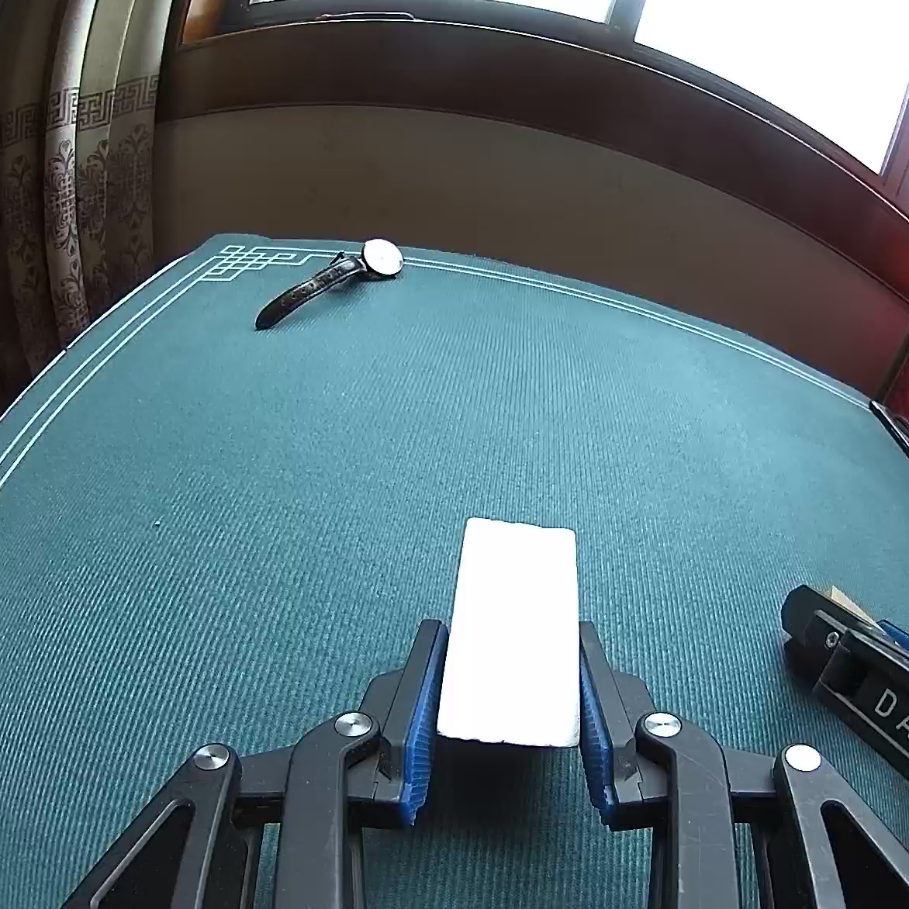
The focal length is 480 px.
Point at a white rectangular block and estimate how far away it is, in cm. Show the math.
Pixel: (513, 649)
Opposite edges: (450, 626), (577, 640)
Size in the image = √((577 − 450)² + (640 − 626)²) = 128 px
Real size ≈ 2.9 cm
Distance from the camera = focal length × real size / size in the image = 480 × 2.9 / 128 = 10.9 cm
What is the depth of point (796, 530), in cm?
20.7
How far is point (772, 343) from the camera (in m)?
0.53
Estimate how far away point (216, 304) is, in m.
0.23
